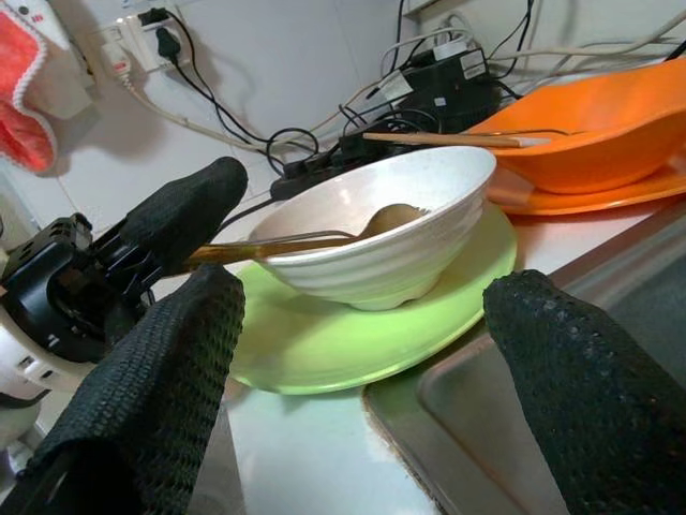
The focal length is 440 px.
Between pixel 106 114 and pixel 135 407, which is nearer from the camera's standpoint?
pixel 135 407

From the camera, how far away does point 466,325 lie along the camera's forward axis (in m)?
0.21

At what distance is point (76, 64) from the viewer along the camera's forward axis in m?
0.60

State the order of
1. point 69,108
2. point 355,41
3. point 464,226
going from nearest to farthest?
point 464,226
point 69,108
point 355,41

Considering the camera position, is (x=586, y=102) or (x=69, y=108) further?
(x=69, y=108)

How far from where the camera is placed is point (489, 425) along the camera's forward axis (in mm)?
170

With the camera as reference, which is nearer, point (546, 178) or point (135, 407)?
point (135, 407)

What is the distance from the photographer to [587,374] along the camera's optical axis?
6.5 centimetres

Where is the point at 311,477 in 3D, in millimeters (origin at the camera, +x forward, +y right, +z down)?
(183, -13, 97)

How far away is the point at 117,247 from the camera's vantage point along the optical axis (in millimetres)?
188

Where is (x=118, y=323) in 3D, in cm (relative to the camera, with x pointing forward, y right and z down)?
(17.4, -9.1, 2.9)

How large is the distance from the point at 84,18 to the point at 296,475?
2.398ft

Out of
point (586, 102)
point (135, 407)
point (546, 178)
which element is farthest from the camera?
point (586, 102)

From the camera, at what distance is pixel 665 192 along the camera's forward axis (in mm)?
248

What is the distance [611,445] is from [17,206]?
2.731 feet

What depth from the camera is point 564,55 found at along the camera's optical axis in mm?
558

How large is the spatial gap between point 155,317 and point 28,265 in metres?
0.13

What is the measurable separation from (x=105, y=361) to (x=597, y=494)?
77 millimetres

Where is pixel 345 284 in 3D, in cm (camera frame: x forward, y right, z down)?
(22.2, 0.2, 1.7)

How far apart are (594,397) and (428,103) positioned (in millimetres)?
672

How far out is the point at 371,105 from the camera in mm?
803

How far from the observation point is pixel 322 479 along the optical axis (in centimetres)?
18.0

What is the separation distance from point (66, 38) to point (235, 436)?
0.63 meters
